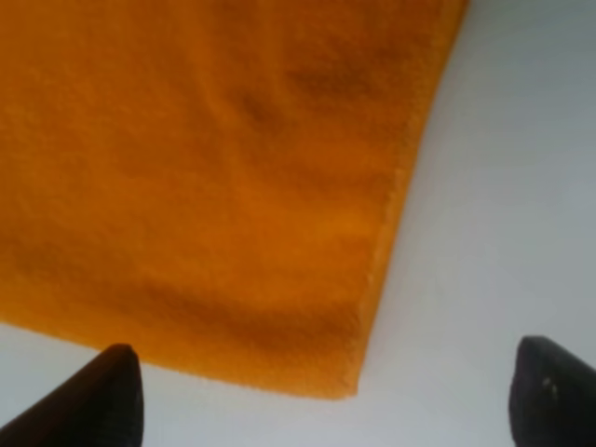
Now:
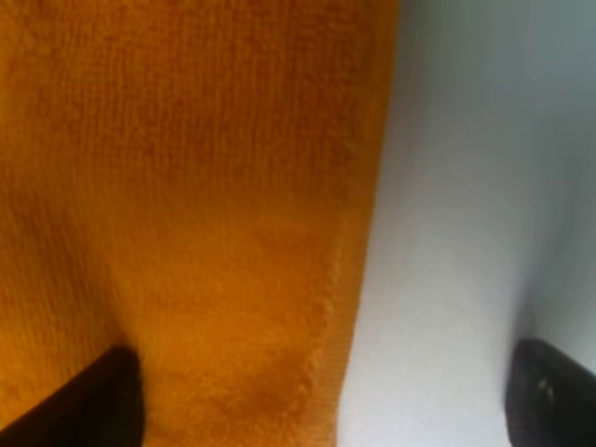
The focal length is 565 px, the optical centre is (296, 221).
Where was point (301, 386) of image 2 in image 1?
[357, 308]
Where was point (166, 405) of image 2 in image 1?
[281, 308]
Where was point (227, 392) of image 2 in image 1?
[316, 306]
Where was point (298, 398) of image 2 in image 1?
[354, 315]
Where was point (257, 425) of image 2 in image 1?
[329, 328]
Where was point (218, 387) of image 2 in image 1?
[311, 302]
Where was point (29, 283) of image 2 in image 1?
[226, 229]
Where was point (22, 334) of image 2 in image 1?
[215, 256]
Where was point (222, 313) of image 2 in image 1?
[321, 260]
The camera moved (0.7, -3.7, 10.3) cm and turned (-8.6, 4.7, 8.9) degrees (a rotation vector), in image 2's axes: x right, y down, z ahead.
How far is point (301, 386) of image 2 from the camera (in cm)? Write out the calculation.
Match in image 1: (357, 308)
Lens distortion: small
Corrected for the turn = (357, 308) rotated by (8.6, -4.7, -8.9) degrees = (316, 216)
Parallax in y = 216 − 386 = -170 px
Pixels from centre = 216 − 221 = -5 px
Depth = (focal length × move down − pixels from centre × move ahead) ÷ parallax = (565 × (-3.7) − (-5) × 10.3) ÷ (-170) = (-2090.5 − (-51.5)) ÷ (-170) = -2039 ÷ (-170) = 12.0 cm
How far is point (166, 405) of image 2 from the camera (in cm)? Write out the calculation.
Match in image 1: (281, 308)
Lens distortion: small
Corrected for the turn = (281, 308) rotated by (8.6, -4.7, -8.9) degrees = (242, 228)
Parallax in y = 228 − 405 = -177 px
Pixels from centre = 228 − 221 = 7 px
Depth = (focal length × move down − pixels from centre × move ahead) ÷ parallax = (565 × (-3.7) − 7 × 10.3) ÷ (-177) = (-2090.5 − 72.1) ÷ (-177) = -2162.6 ÷ (-177) = 12.2 cm
